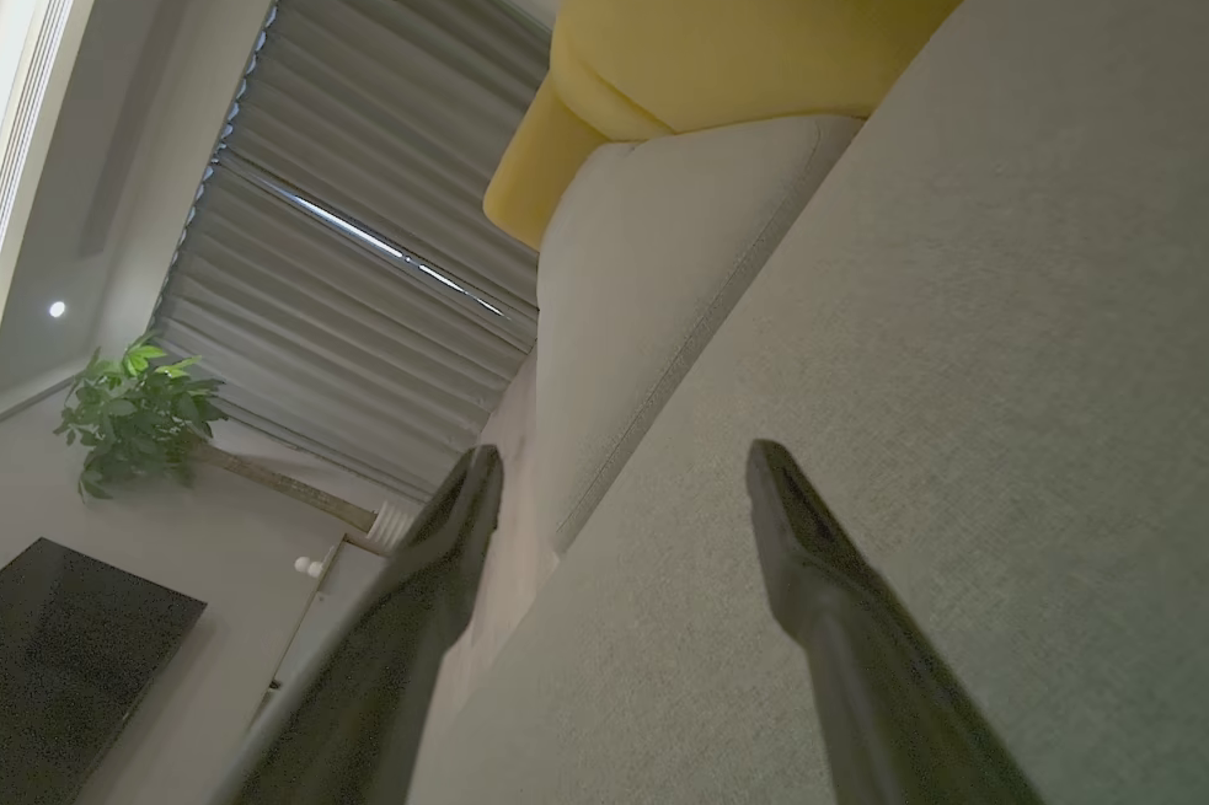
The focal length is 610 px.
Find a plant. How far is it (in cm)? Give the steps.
Position in the image: (134, 413)
Opposite edges: (93, 497), (171, 358)
Apparent size = √((171 − 93)² + (497 − 358)²) = 159 px
Physical size ≈ 77.1 cm
Depth = focal length × physical size / apparent size = 610 × 77.1 / 159 = 295.8 cm
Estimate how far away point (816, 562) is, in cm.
8.1
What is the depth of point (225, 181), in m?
3.323
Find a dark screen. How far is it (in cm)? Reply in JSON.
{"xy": [14, 671], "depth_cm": 200.1}
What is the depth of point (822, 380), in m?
0.277
